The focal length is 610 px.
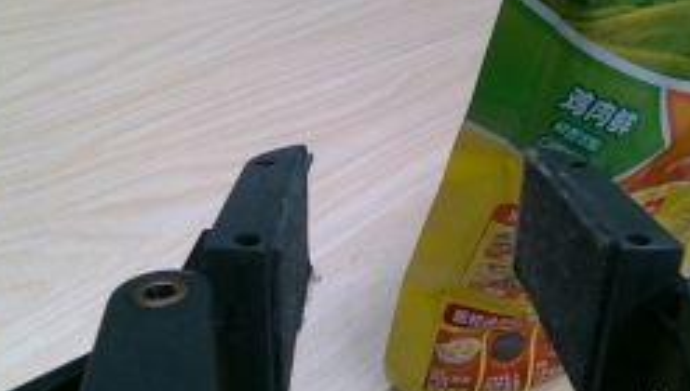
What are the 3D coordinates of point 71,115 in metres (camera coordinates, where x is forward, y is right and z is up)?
(0.288, -0.127, 0.037)

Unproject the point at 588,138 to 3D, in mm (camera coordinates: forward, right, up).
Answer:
(128, 52, 12)

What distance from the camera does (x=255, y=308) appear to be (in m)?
0.080

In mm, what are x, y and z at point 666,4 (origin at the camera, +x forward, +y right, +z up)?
(115, 63, 37)

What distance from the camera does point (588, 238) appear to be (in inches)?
3.20

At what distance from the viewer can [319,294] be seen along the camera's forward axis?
0.772 ft

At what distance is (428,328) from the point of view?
0.176 m

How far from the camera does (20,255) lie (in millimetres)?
225

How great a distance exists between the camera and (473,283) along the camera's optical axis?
16.2 centimetres

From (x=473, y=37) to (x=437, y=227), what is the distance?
0.306 metres

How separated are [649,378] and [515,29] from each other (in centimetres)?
6.9

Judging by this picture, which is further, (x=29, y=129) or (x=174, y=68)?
(x=174, y=68)

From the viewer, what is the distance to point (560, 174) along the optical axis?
0.095m

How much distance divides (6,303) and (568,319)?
192mm

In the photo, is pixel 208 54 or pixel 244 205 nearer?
pixel 244 205

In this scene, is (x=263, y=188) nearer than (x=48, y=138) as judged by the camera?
Yes

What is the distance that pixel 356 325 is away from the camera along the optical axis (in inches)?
8.93

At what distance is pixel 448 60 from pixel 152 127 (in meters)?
0.199

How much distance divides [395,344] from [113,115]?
18.5 cm

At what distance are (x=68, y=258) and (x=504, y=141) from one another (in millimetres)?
171

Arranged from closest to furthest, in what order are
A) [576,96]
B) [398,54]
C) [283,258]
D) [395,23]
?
[283,258] → [576,96] → [398,54] → [395,23]

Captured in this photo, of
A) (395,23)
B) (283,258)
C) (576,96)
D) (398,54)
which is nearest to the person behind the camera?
(283,258)

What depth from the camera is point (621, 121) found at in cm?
12.6
